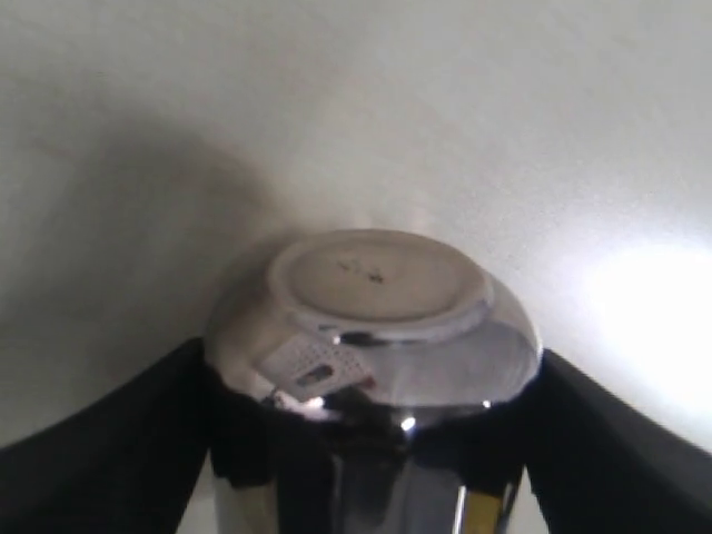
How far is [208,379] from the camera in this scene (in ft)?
0.357

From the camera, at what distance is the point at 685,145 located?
20.3 cm

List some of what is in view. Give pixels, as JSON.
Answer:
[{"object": "steel cup", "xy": [378, 334]}]

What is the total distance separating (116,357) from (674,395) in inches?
10.13

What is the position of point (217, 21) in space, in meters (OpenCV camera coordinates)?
(-0.027, -0.045, 0.110)

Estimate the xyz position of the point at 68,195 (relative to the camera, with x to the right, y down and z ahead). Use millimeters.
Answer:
(-56, -10, 108)

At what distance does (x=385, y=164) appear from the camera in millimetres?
142

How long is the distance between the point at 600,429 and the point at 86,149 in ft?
0.339

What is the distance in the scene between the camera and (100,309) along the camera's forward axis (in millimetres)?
119

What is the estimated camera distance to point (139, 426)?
8.1 cm

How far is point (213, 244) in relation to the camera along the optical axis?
126 millimetres

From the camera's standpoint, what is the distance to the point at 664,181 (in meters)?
0.204

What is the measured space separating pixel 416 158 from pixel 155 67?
2.69 inches

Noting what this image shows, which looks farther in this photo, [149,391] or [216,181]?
[216,181]

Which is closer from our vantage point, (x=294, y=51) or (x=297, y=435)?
(x=297, y=435)

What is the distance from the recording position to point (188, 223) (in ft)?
0.398

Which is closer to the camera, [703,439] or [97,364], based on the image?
[97,364]

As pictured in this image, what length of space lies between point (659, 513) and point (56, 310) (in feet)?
0.364
